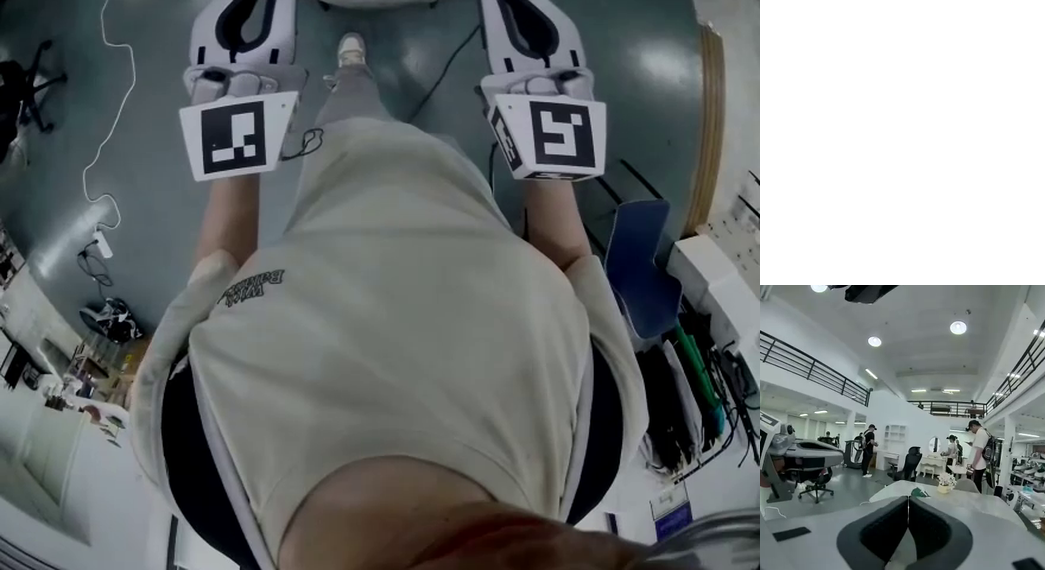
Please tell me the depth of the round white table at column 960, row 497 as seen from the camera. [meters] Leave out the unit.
0.85
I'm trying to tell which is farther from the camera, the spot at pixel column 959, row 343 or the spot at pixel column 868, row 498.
spot at pixel column 959, row 343
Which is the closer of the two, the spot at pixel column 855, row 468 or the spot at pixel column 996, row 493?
spot at pixel column 996, row 493
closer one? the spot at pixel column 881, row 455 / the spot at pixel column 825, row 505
spot at pixel column 825, row 505
